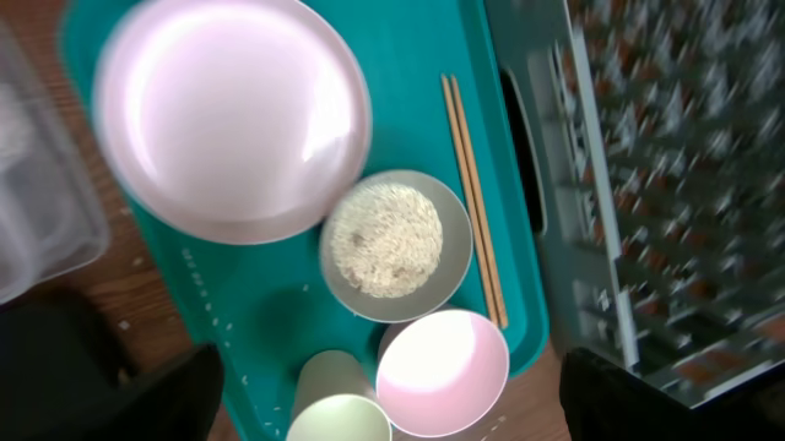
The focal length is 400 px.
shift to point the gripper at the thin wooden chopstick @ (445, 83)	1.7 in to the right / 1.1 in up
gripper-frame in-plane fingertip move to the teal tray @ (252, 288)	4.6 in to the left / 4.9 in down
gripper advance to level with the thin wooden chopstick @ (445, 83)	11.0 in
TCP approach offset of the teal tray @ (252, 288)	8.0 in
